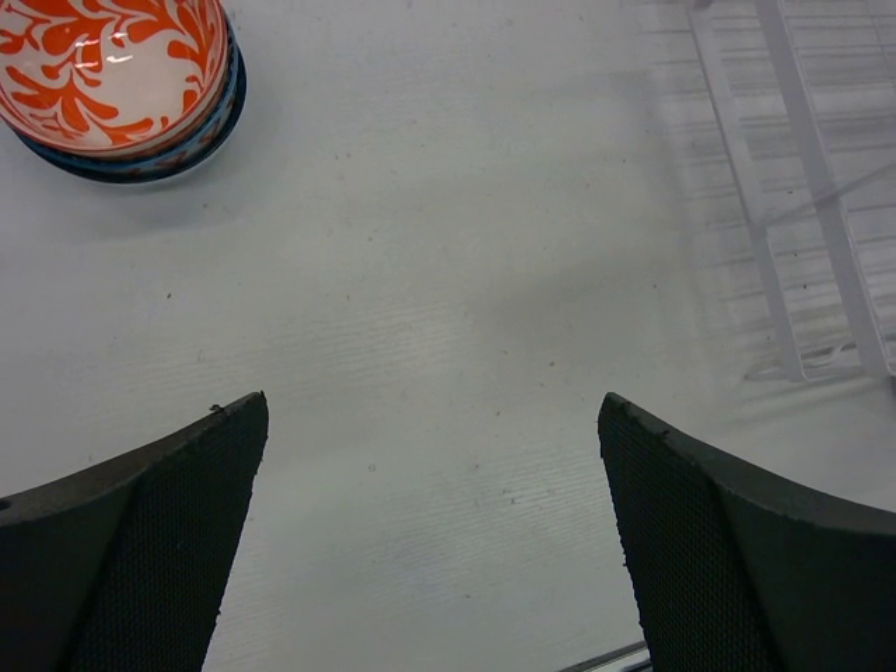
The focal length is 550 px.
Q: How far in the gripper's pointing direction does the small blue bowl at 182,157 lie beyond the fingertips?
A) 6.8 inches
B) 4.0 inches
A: A) 6.8 inches
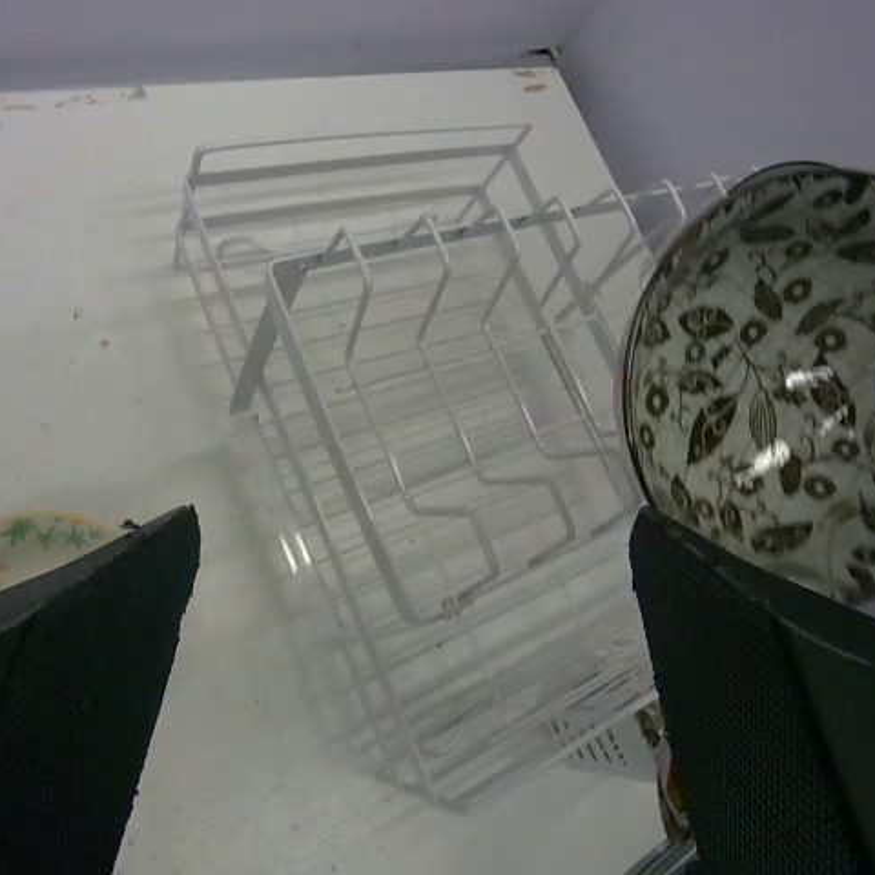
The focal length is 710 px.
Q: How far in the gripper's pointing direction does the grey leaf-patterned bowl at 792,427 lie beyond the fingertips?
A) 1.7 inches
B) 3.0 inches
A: B) 3.0 inches
